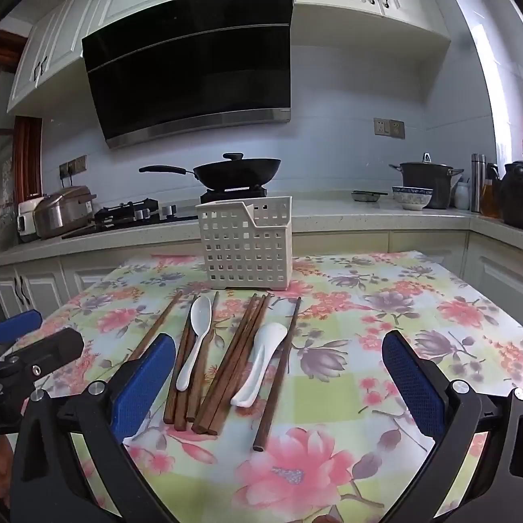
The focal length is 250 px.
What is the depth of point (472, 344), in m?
0.221
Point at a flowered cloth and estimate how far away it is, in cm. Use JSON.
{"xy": [346, 447], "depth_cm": 14.2}
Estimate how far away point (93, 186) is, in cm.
106.1
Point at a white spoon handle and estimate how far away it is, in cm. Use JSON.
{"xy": [185, 375], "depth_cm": 20.5}
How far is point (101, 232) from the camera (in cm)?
62.4
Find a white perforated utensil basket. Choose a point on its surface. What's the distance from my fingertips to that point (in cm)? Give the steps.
Where the fingertips would meet: pixel (281, 334), depth ~ 12.9 cm
White perforated utensil basket: pixel (245, 237), depth ~ 38.8 cm
Ahead = object depth - fingertip depth = 38.8 - 12.9 = 25.9 cm
Right of the fingertips ~ -5.5 cm
Down from the fingertips ~ -8.2 cm
Straight-line distance = sqrt(ahead**2 + right**2 + down**2) = sqrt(25.9**2 + (-5.5)**2 + (-8.2)**2) = 27.7 cm
